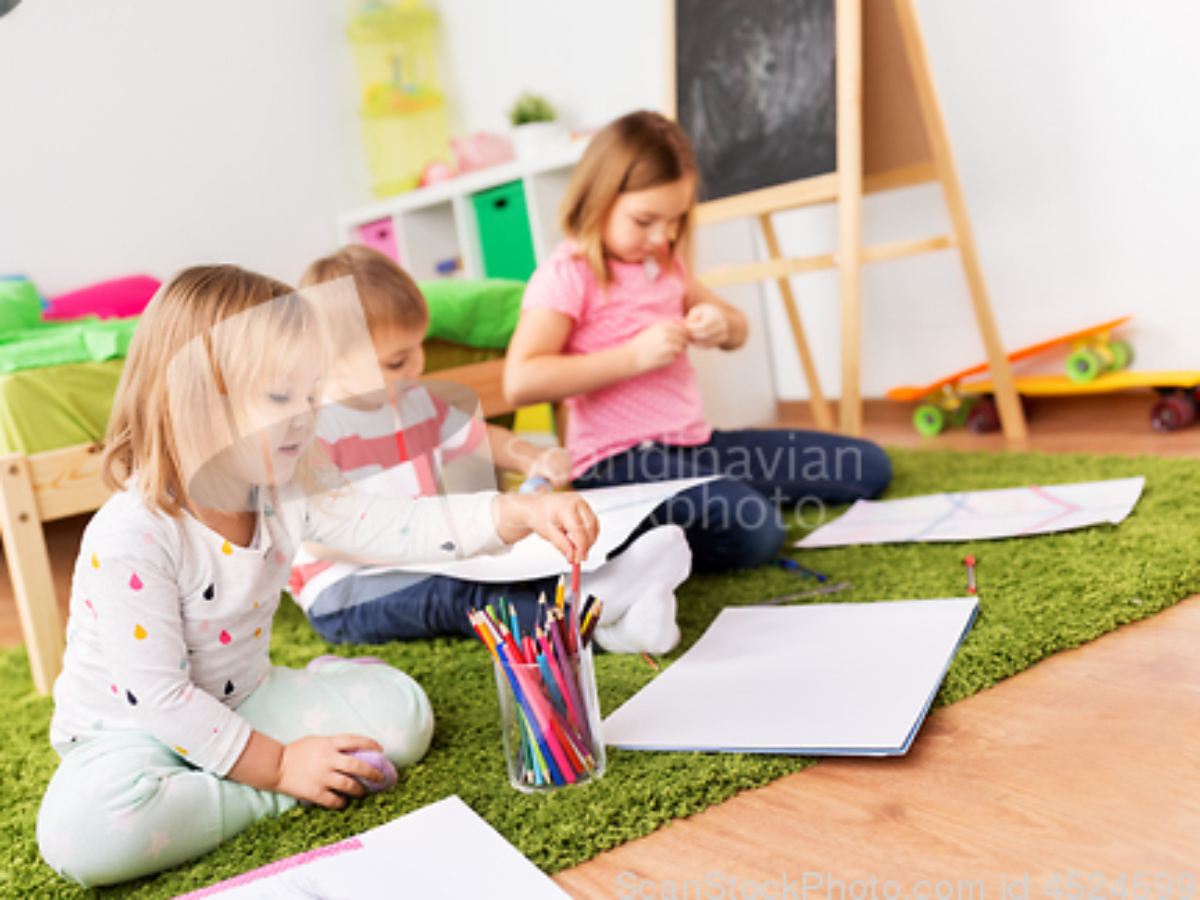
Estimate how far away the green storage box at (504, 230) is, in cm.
238.6
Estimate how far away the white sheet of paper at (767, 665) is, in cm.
85.4
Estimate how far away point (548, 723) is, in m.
0.75
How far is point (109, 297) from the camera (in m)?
2.48
